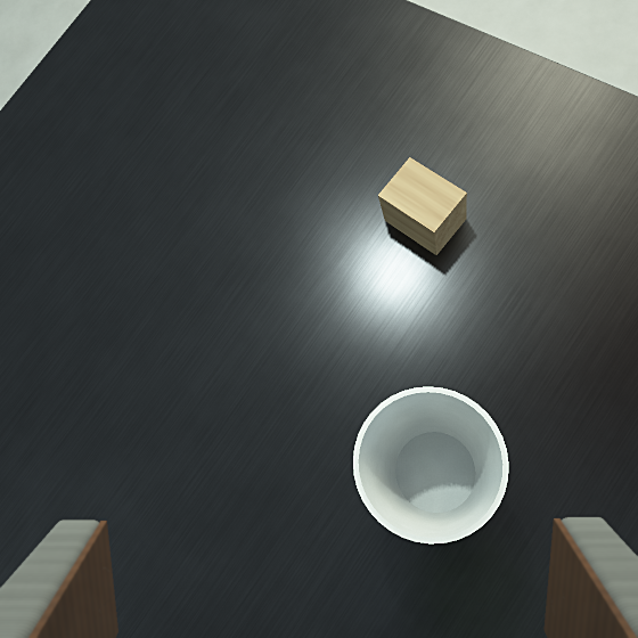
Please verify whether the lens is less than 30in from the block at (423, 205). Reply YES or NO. YES
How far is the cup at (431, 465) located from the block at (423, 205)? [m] Roughly 0.171m in a straight line.
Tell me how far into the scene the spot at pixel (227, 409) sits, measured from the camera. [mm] Close to 460mm.
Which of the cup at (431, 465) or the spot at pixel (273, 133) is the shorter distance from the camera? The cup at (431, 465) is closer.
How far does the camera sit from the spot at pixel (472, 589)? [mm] It's 394mm away.
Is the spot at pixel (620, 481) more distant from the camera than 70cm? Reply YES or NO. NO
